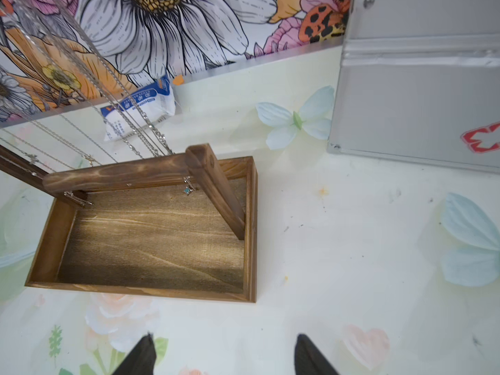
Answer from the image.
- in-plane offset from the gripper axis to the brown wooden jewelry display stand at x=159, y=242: 88 millimeters left and 85 millimeters down
